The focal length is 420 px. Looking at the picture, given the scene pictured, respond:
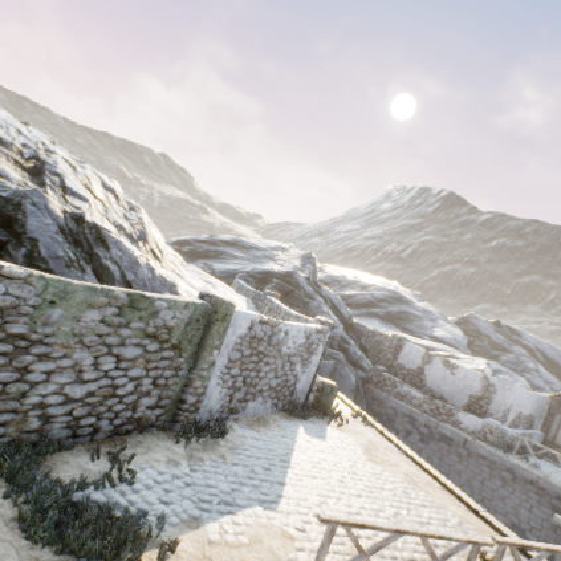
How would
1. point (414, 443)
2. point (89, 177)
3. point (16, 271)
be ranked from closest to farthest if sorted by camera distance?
point (16, 271) → point (89, 177) → point (414, 443)

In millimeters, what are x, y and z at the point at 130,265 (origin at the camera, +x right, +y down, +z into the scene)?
(-3699, -317, 10447)

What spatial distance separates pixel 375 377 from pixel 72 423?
18.9 m

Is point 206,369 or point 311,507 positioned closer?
point 311,507

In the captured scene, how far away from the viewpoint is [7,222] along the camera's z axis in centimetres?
951

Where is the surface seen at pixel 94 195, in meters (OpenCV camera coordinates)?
(-7.13, -3.18, 16.40)

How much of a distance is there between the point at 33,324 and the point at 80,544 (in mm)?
3179

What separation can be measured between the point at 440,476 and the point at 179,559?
9.45 meters

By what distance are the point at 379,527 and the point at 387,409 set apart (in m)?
17.5

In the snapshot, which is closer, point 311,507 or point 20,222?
point 311,507

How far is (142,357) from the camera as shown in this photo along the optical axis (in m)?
8.27

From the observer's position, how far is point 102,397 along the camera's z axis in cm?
778

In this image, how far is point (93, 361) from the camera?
24.3 ft

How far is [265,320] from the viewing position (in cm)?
1134

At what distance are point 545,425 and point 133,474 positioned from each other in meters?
23.7

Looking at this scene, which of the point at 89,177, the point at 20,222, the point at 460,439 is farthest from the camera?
the point at 460,439

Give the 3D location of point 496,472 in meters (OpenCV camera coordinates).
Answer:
(9.65, 8.66, 18.61)

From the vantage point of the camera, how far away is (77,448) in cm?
743

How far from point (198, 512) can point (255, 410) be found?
17.8 ft

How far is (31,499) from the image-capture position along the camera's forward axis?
5.62 meters

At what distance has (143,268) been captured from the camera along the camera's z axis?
35.1 ft

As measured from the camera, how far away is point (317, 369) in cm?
1465

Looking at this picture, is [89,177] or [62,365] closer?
[62,365]
